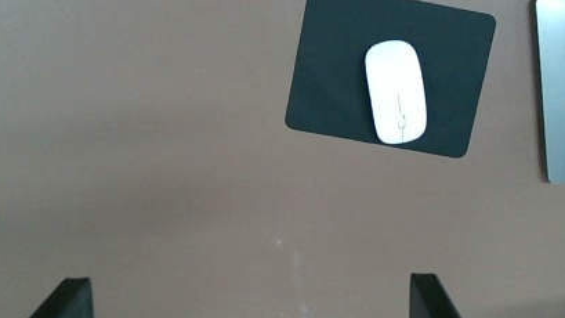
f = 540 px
The forward distance from the fingertips along the gripper's pointing direction to the white mouse is 16.1in.
The sideways and vertical offset from the gripper's axis to the white mouse is 4.9in right and 1.1in up.
